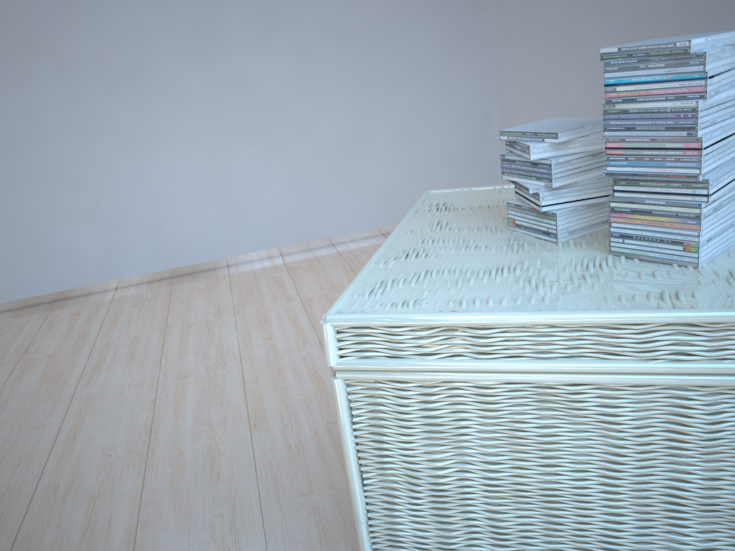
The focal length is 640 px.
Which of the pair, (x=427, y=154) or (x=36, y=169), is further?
(x=427, y=154)

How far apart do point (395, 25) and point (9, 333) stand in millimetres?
2049

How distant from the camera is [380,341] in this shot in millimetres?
859

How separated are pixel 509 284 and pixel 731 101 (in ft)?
1.22

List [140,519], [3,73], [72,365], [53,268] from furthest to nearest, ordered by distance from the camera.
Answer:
1. [53,268]
2. [3,73]
3. [72,365]
4. [140,519]

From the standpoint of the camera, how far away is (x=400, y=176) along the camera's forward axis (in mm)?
3020

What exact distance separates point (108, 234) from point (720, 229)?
2.50 meters

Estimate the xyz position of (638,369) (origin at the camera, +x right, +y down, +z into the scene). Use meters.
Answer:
(0.32, 0.11, 0.76)

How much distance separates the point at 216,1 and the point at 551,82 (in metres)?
1.40

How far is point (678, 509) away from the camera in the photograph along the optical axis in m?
0.83

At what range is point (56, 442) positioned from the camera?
1.66m

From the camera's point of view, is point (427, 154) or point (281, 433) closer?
point (281, 433)

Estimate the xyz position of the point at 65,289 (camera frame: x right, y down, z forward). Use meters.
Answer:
(-1.33, 0.06, 2.80)

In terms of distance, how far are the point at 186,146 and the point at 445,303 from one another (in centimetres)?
217

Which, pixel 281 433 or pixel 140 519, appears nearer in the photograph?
pixel 140 519

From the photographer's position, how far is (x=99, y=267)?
2.81 m

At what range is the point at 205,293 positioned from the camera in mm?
2619

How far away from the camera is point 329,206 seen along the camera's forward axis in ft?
9.77

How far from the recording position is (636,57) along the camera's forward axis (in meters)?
0.82

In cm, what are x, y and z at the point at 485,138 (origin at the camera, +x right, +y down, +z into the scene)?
(57, -66, 307)

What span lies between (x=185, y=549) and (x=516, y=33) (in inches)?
93.0

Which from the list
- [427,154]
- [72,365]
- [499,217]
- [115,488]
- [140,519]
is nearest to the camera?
[499,217]

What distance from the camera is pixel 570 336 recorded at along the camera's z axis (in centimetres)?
78
